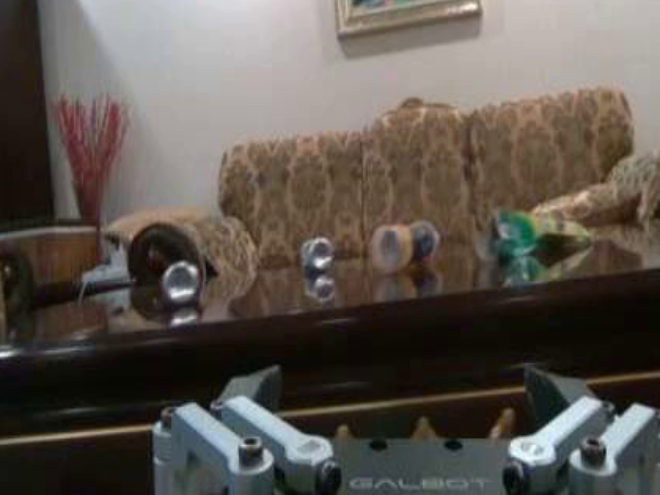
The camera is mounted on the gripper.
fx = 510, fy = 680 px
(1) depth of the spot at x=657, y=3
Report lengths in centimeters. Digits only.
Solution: 246
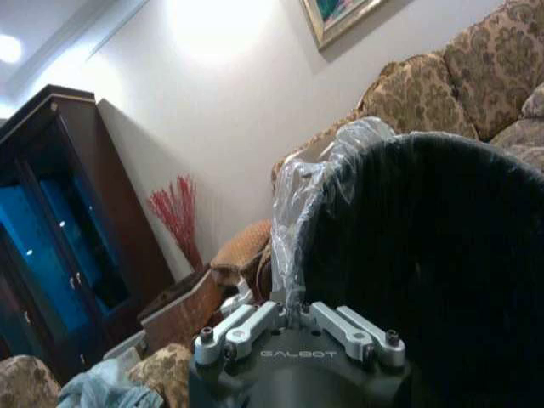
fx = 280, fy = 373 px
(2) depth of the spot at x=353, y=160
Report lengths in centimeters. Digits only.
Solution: 23
